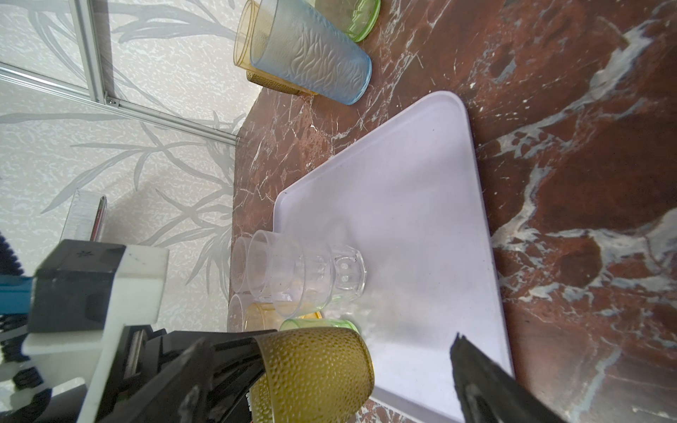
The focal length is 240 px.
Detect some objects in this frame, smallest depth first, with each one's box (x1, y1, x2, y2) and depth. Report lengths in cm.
1. light purple tray: [274, 91, 512, 423], 24.9 cm
2. clear plastic cup: [250, 0, 372, 105], 25.0 cm

